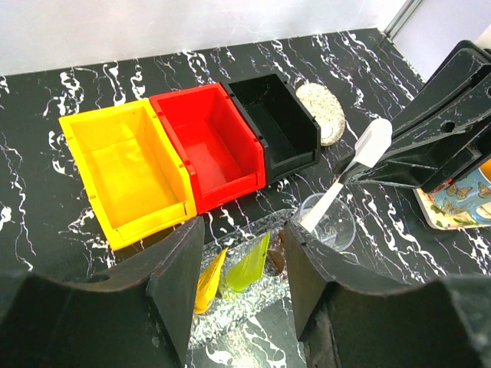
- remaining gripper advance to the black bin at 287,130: 36.5 cm.
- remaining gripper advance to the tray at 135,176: 22.5 cm.
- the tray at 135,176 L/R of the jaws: Left.
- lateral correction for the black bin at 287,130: Right.
